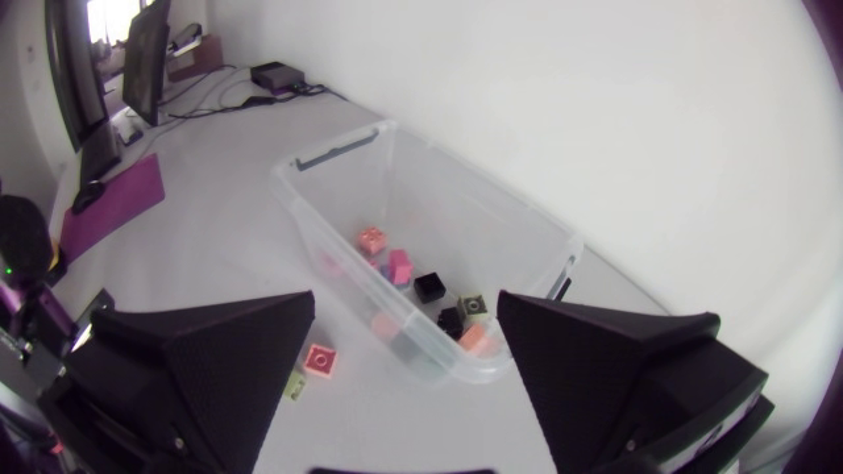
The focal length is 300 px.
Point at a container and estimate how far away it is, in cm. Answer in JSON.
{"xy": [373, 179], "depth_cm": 40.8}
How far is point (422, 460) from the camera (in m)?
0.248
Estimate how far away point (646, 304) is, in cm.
41.8
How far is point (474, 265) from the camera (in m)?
0.374
